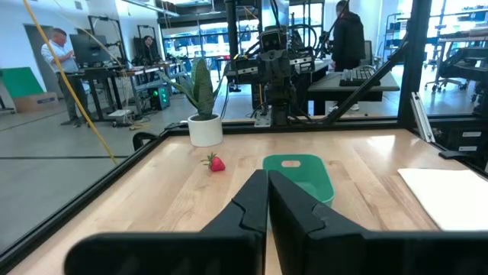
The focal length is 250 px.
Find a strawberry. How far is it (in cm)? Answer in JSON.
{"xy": [216, 164], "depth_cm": 54.1}
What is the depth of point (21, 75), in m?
4.80
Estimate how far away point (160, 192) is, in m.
0.48
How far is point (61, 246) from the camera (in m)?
0.35
